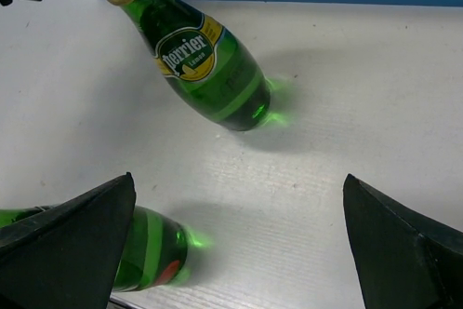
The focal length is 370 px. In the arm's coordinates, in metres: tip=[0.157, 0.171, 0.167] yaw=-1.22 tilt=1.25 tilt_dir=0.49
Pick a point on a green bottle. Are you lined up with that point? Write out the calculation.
Green bottle: at (206, 64)
Going straight down, the gripper lands at: (326, 229)
Error right in the image ≈ -0.054 m
Error up in the image ≈ 0.104 m
Image right, in the arm's axes = (cos(yaw), sin(yaw)) = (cos(-1.22), sin(-1.22)) = (0.344, -0.939)
Image up, in the arm's axes = (-sin(yaw), cos(yaw)) = (0.939, 0.344)
Move = error right × image right + error up × image up = -0.054 × (0.344, -0.939) + 0.104 × (0.939, 0.344) = (0.079, 0.086) m
Goal = tip + move = (0.157, 0.171) + (0.079, 0.086) = (0.236, 0.257) m
Length of the move = √(0.079² + 0.086²) = 0.117 m
Lined up (within 0.02 m)? 0.117 ≥ 0.02, so no
